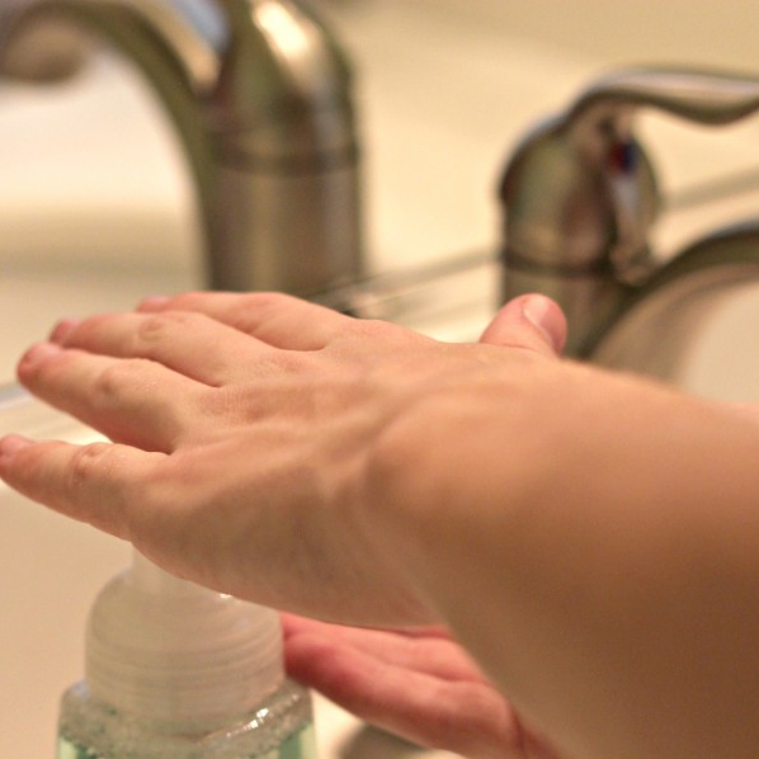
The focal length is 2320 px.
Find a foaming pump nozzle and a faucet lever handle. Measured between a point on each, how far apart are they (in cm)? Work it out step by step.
Foaming pump nozzle: at (180, 650), depth: about 58.8 cm
Faucet lever handle: at (679, 97), depth: about 73.6 cm
Gap in the image plane: about 22.8 cm
Depth gap = 73.6 - 58.8 = 14.8 cm
Distance = sqrt(gap in the image plane^2 + depth gap^2) = sqrt(22.8^2 + 14.8^2) = 27.2 cm
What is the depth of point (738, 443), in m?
0.459
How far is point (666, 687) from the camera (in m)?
0.451
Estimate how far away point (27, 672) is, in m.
0.762
